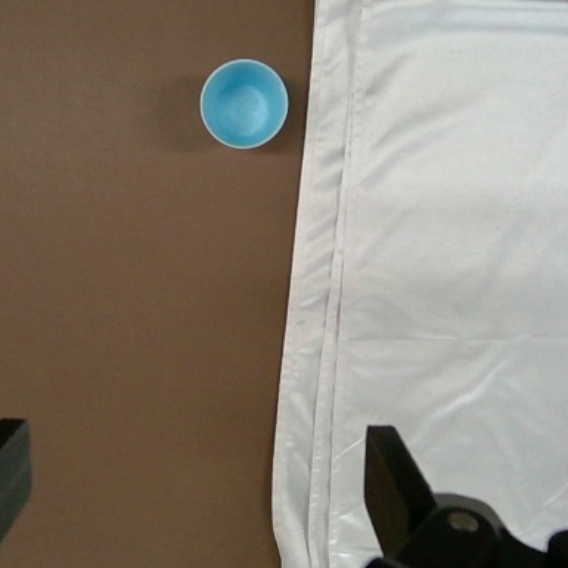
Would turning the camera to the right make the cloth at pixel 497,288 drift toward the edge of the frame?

no

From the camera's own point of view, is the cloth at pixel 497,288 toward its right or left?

right

